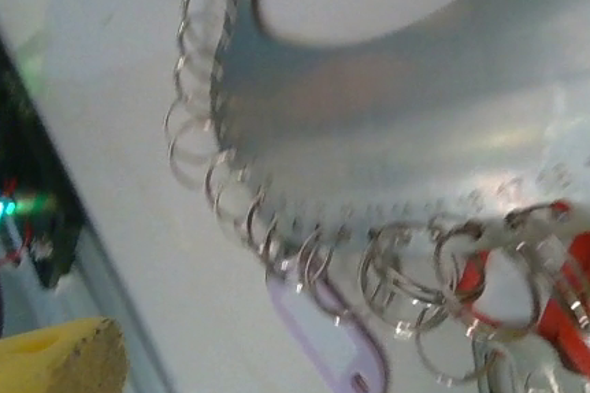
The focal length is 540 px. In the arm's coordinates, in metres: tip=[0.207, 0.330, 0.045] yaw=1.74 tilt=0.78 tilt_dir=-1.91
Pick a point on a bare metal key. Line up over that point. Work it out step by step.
Bare metal key: pixel (523, 392)
Spot straight below the gripper: (465, 294)
Error right in the picture ≈ 0.013 m
Error up in the picture ≈ -0.019 m
Picture right, in the arm's axes = (cos(yaw), sin(yaw)) = (cos(1.74), sin(1.74)) = (-0.168, 0.986)
Picture up, in the arm's axes = (-sin(yaw), cos(yaw)) = (-0.986, -0.168)
Move = error right × picture right + error up × picture up = 0.013 × (-0.168, 0.986) + (-0.019) × (-0.986, -0.168) = (0.017, 0.016) m
Goal = tip + move = (0.207, 0.330) + (0.017, 0.016) = (0.224, 0.346) m
Distance to move = √(0.017² + 0.016²) = 0.023 m
Lined up before moving (within 0.02 m)? 0.023 ≥ 0.02, so no
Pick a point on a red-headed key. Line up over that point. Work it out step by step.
Red-headed key: pixel (574, 297)
Spot straight below the gripper: (465, 294)
Error right in the picture ≈ 0.023 m
Error up in the picture ≈ 0.005 m
Picture right, in the arm's axes = (cos(yaw), sin(yaw)) = (cos(1.74), sin(1.74)) = (-0.168, 0.986)
Picture up, in the arm's axes = (-sin(yaw), cos(yaw)) = (-0.986, -0.168)
Move = error right × picture right + error up × picture up = 0.023 × (-0.168, 0.986) + 0.005 × (-0.986, -0.168) = (-0.009, 0.022) m
Goal = tip + move = (0.207, 0.330) + (-0.009, 0.022) = (0.198, 0.352) m
Distance to move = √((-0.009)² + 0.022²) = 0.024 m
Lined up before moving (within 0.02 m)? 0.024 ≥ 0.02, so no
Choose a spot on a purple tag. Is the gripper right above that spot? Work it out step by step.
Purple tag: pixel (331, 353)
Spot straight below the gripper: (465, 294)
Error right in the picture ≈ -0.046 m
Error up in the picture ≈ -0.031 m
Picture right, in the arm's axes = (cos(yaw), sin(yaw)) = (cos(1.74), sin(1.74)) = (-0.168, 0.986)
Picture up, in the arm's axes = (-sin(yaw), cos(yaw)) = (-0.986, -0.168)
Move = error right × picture right + error up × picture up = -0.046 × (-0.168, 0.986) + (-0.031) × (-0.986, -0.168) = (0.038, -0.040) m
Goal = tip + move = (0.207, 0.330) + (0.038, -0.040) = (0.245, 0.290) m
Distance to move = √(0.038² + (-0.040)²) = 0.055 m
Lined up (within 0.02 m)? 0.055 ≥ 0.02, so no
